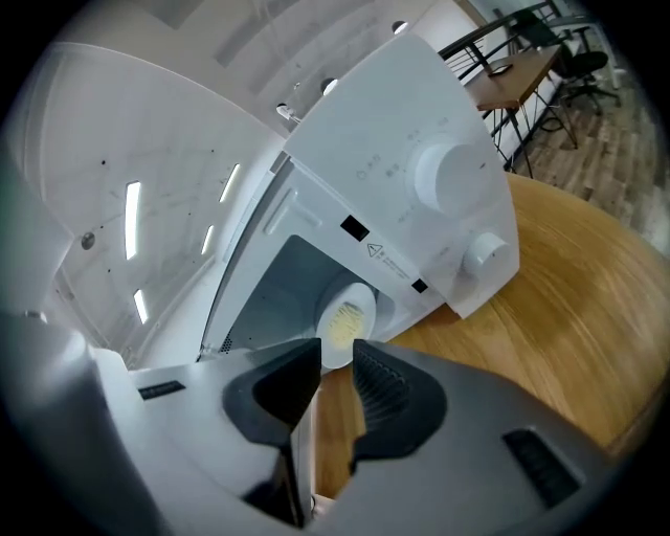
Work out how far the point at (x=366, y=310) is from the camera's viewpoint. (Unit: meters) Around 0.25 m.
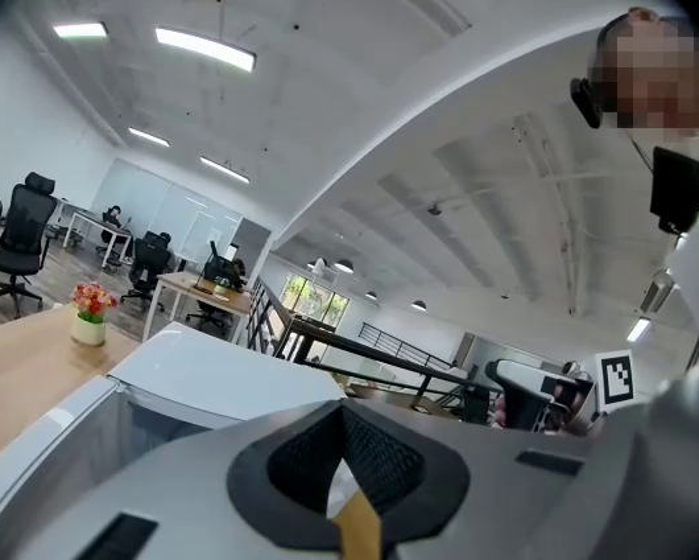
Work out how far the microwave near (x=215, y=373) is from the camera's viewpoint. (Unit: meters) Around 0.27 m.
